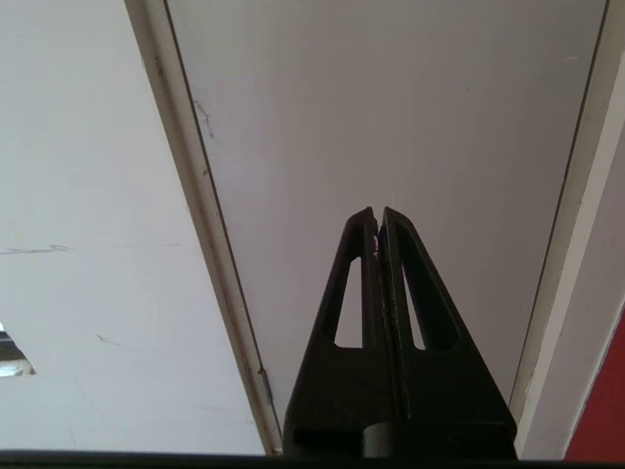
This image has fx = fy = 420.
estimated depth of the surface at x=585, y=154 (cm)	57
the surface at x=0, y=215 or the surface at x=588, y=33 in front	surface at x=588, y=33
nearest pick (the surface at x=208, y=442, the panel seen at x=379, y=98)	panel seen at x=379, y=98
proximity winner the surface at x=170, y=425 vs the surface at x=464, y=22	surface at x=464, y=22
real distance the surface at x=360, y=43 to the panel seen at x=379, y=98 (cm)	7
